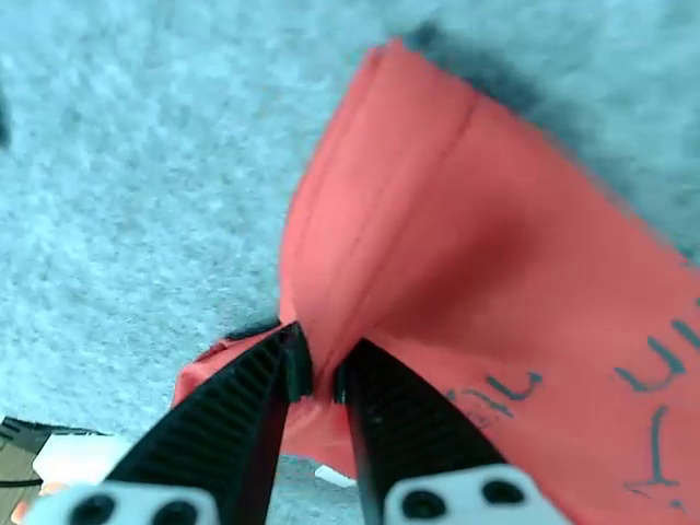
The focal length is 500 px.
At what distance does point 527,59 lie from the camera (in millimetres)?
87

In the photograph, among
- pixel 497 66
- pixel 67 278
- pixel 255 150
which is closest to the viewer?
pixel 497 66

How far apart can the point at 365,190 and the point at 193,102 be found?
0.134ft

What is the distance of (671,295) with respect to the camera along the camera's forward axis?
4.22 inches

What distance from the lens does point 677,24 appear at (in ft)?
0.259

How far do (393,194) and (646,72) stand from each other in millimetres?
48

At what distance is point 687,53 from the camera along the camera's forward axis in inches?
3.21

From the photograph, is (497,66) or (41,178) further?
(41,178)

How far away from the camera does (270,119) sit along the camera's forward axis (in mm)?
104

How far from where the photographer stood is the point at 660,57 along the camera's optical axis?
0.083m

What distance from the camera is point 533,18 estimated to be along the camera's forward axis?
82 millimetres

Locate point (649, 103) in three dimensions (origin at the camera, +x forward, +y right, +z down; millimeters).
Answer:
(88, 55, -27)

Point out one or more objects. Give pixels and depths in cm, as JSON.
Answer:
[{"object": "red shirt", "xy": [470, 241], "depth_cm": 10.7}]

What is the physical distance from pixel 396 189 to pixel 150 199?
66mm

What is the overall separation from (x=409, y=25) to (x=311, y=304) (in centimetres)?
6.3

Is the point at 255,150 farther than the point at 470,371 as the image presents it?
No

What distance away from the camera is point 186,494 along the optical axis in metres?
0.074

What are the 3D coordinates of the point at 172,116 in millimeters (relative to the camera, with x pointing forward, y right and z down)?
(108, -35, -30)
